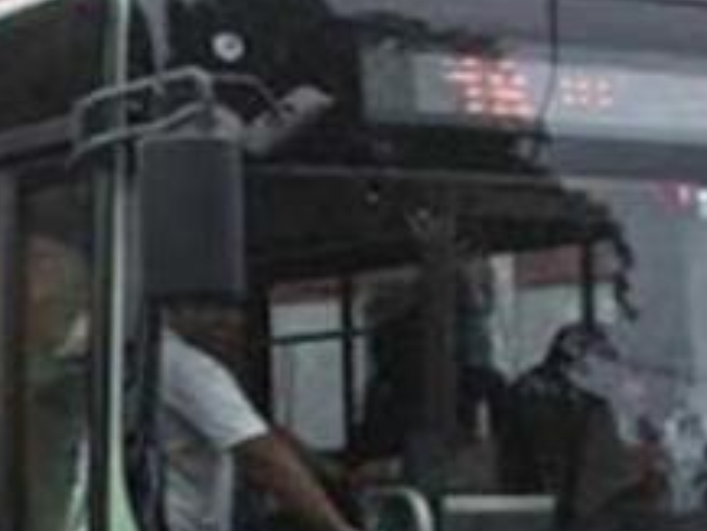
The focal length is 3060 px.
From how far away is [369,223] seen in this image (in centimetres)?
745

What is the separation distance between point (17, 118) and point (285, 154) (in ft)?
3.46

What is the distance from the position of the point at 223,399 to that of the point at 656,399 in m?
1.11

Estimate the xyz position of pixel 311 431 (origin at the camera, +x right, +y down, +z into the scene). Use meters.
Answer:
(-0.10, 0.40, 7.32)

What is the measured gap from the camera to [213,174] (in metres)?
6.70

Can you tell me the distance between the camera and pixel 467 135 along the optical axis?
7.58 meters

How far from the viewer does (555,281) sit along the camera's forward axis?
7549mm

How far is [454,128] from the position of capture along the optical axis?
7573mm

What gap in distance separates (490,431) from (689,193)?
2.80 ft

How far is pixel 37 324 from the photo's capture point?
7977 mm

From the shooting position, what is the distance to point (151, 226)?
674 cm

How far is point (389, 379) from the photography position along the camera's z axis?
7397 millimetres

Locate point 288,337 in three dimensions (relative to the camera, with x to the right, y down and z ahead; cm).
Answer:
(-16, 17, 732)

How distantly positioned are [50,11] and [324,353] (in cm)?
129

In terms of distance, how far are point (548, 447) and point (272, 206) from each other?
2.95ft

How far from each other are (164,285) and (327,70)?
1.02m

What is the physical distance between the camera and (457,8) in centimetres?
770

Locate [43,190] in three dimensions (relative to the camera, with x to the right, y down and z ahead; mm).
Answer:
(-808, -195, 8013)
